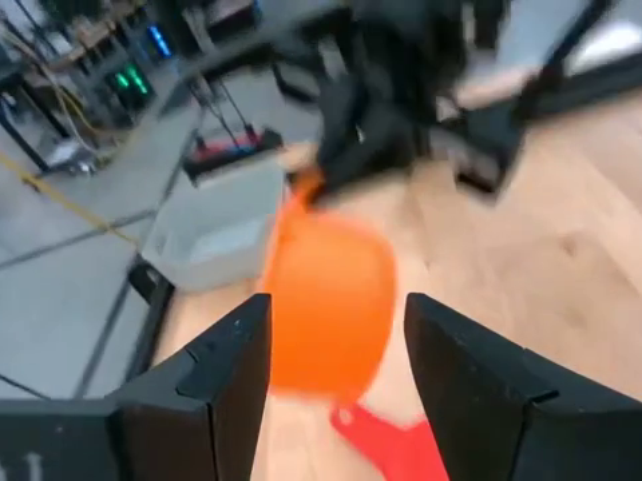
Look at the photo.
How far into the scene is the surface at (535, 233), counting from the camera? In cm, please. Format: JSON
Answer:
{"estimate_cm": 44.3}
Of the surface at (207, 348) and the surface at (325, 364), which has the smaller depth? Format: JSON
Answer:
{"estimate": "surface at (207, 348)"}
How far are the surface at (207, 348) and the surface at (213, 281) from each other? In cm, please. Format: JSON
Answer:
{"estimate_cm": 49.7}
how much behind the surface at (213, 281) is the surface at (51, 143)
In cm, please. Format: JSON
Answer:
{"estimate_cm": 367.1}
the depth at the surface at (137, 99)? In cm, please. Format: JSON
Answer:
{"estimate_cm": 455.6}
